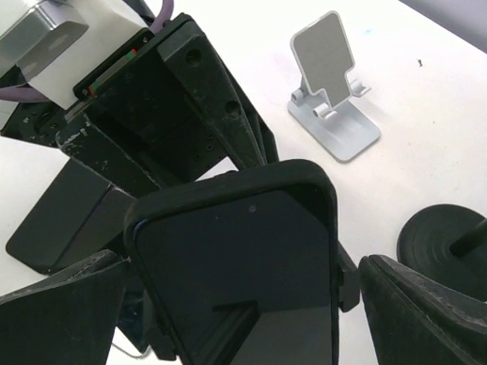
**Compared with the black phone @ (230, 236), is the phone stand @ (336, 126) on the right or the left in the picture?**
right

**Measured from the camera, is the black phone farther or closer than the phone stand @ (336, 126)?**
closer

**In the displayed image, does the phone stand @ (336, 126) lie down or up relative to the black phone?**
up

